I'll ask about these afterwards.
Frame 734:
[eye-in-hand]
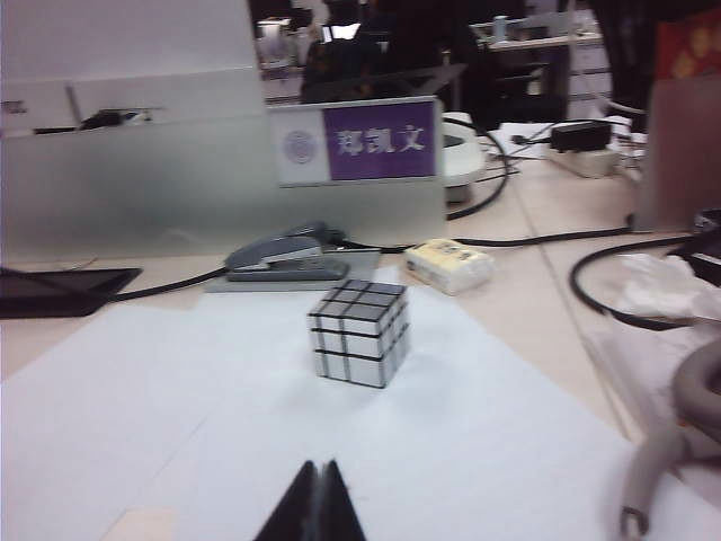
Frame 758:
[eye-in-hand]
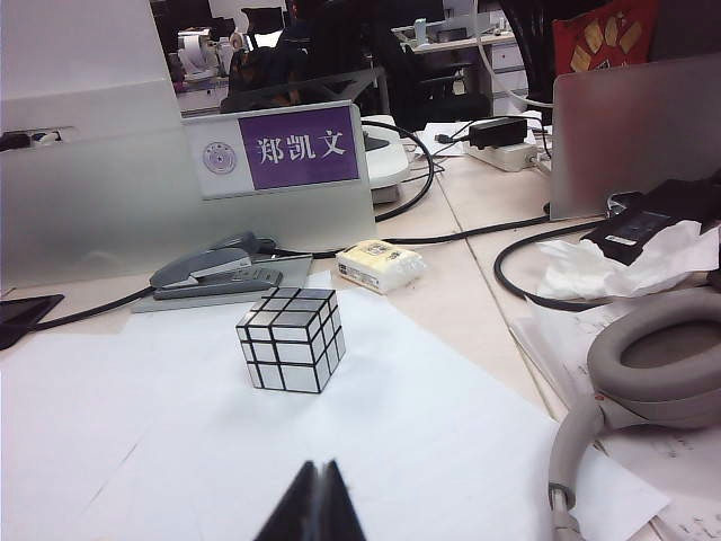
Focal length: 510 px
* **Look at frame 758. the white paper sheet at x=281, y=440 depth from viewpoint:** 34 cm
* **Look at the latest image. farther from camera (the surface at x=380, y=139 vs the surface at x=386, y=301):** The surface at x=380, y=139
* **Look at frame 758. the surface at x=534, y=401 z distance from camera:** 34 cm
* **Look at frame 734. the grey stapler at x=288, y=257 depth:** 55 cm
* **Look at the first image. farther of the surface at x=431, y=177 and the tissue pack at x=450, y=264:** The surface at x=431, y=177
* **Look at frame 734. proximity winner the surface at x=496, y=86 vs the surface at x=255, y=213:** The surface at x=255, y=213
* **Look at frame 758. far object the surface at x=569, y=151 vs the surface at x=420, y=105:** The surface at x=420, y=105
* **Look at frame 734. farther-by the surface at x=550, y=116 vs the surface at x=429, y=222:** 269 cm
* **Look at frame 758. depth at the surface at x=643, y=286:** 41 cm
